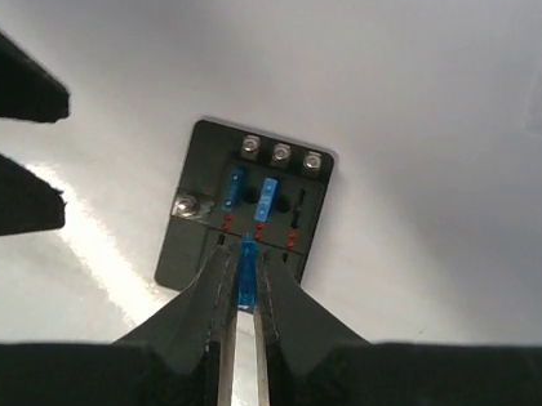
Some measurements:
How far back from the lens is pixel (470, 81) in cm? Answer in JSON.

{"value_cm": 23.6}

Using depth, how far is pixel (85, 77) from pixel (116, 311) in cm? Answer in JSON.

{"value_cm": 12.1}

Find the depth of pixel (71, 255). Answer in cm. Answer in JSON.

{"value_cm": 26.2}

